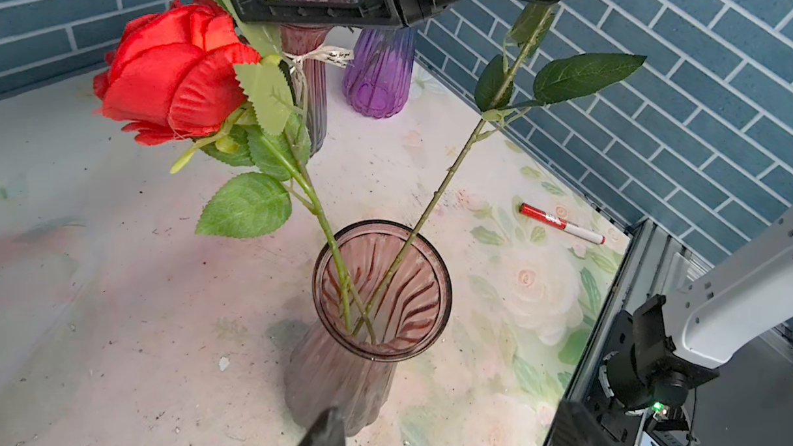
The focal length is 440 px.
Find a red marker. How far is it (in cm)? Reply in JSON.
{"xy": [528, 210], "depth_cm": 69.5}
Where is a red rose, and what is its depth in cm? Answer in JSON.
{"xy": [167, 88], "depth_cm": 20.0}
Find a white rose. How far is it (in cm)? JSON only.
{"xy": [502, 433], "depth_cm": 48.5}
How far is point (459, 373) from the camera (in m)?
0.507
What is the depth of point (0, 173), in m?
0.467
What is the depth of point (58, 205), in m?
0.467
